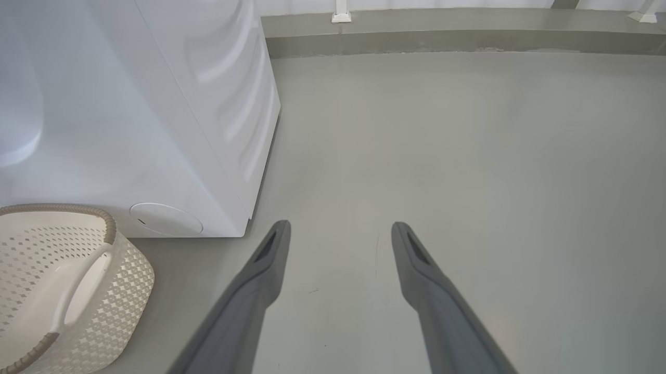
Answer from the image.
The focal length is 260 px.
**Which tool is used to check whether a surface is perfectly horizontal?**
A spirit level

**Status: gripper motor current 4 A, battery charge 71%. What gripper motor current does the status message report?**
The reported gripper motor current is 4 A.

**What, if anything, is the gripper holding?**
Nothing; it is empty.

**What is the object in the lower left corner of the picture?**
It is a laundry-style basket.

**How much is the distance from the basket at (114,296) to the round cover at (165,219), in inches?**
approximately 4.6 in

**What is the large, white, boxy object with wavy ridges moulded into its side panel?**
A washing machine

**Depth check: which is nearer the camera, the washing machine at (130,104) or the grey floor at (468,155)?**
the washing machine

